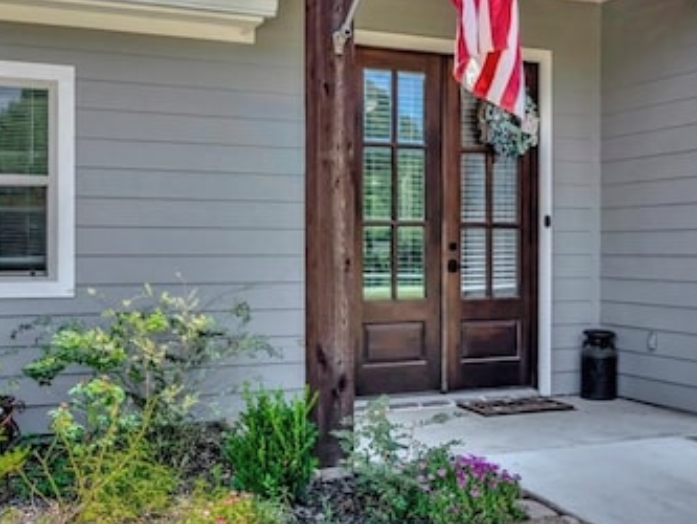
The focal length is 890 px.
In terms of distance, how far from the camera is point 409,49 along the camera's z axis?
606cm

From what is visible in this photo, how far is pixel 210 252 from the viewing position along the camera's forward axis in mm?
5439

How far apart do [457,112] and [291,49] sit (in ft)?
4.34

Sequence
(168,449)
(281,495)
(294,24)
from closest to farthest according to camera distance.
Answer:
1. (281,495)
2. (168,449)
3. (294,24)

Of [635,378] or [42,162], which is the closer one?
[42,162]

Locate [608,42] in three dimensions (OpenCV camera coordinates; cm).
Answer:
(190, -160, 641)

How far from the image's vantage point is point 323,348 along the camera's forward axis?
4146 mm

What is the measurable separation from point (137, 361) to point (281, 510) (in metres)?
1.41

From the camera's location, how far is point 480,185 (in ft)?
20.7

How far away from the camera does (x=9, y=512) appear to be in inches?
146

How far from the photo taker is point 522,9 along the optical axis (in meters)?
6.18

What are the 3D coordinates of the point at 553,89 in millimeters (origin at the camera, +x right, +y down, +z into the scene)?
(1474, -1240, 6313)

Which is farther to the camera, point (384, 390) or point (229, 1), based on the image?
point (384, 390)

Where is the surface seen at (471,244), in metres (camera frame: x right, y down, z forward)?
(0.88, -0.13, 6.28)

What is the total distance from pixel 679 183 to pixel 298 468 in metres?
3.37

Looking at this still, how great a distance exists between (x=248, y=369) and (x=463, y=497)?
2.19 metres

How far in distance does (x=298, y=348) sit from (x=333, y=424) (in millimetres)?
1529

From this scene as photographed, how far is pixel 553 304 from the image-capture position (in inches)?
250

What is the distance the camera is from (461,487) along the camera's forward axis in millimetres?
3707

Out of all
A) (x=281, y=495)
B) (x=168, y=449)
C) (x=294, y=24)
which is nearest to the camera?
(x=281, y=495)

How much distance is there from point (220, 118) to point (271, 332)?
1345 mm

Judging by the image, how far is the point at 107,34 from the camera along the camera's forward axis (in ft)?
16.9

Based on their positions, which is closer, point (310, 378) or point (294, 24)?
point (310, 378)
